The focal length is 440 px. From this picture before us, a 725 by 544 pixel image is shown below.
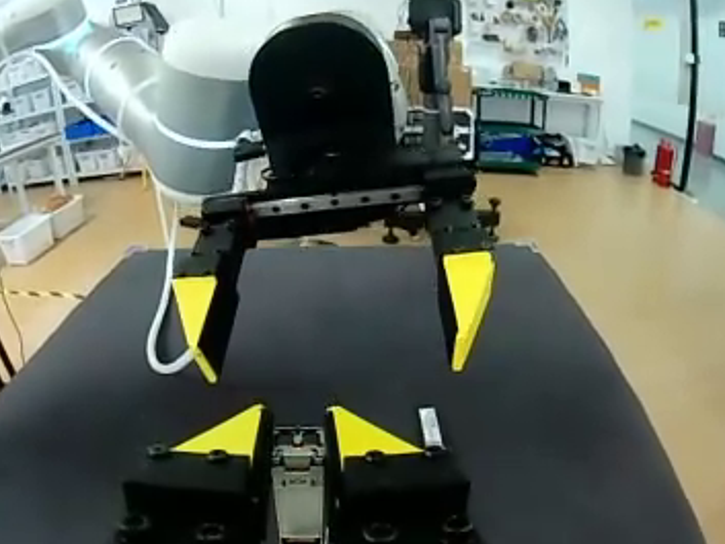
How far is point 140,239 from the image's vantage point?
2.563 metres

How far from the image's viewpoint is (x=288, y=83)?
18.9cm

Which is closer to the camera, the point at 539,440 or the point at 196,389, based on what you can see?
the point at 539,440

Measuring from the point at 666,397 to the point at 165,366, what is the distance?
164.6 centimetres

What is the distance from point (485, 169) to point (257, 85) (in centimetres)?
374.8

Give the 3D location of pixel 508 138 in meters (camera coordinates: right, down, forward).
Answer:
(1.344, -1.186, 3.653)

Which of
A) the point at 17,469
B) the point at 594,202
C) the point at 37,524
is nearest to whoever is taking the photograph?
the point at 37,524

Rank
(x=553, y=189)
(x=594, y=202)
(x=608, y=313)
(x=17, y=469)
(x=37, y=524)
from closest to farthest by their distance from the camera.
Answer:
(x=37, y=524), (x=17, y=469), (x=608, y=313), (x=594, y=202), (x=553, y=189)

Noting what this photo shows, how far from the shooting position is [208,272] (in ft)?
0.555

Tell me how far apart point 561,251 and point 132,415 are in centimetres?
240.7

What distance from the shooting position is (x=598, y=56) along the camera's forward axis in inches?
150.06

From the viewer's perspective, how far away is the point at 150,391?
387 mm

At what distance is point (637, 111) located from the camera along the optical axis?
3990 mm

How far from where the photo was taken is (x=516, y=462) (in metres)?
0.318

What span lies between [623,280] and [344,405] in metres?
2.157

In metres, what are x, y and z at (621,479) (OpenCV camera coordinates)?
(0.220, 0.173, 0.285)

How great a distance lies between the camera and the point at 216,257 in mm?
177

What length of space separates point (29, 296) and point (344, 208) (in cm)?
253.4

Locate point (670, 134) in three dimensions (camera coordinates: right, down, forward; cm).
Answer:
(326.5, -136.0, 351.8)

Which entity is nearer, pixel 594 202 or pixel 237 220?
pixel 237 220

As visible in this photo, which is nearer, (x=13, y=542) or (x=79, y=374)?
(x=13, y=542)

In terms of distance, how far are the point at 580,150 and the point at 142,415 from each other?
4604 millimetres

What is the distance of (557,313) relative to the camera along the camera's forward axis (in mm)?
504
